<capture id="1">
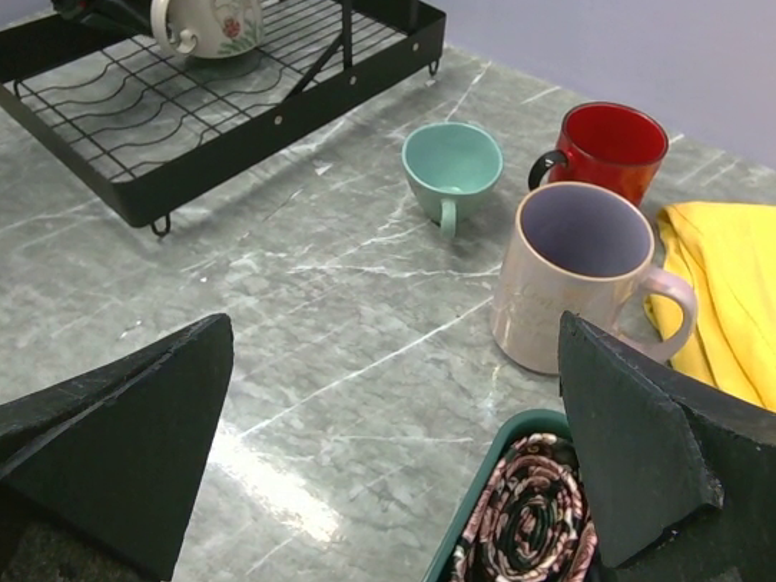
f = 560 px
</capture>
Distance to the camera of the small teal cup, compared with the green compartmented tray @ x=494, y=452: farther.
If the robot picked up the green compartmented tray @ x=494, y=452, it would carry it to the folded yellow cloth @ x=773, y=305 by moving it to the right in the frame.
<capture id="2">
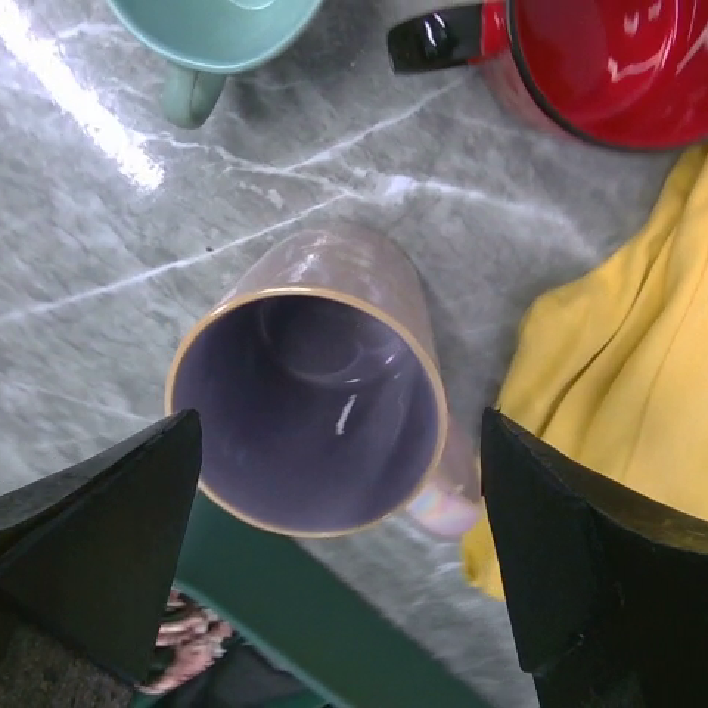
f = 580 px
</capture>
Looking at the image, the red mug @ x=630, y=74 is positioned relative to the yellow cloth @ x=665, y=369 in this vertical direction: up.
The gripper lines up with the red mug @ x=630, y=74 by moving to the right.
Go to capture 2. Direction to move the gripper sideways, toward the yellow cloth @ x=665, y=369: right.
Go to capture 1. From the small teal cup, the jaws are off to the left as seen in the photo.
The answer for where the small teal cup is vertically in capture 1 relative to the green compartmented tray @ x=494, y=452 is up.
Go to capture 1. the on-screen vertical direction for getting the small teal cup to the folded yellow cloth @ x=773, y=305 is down
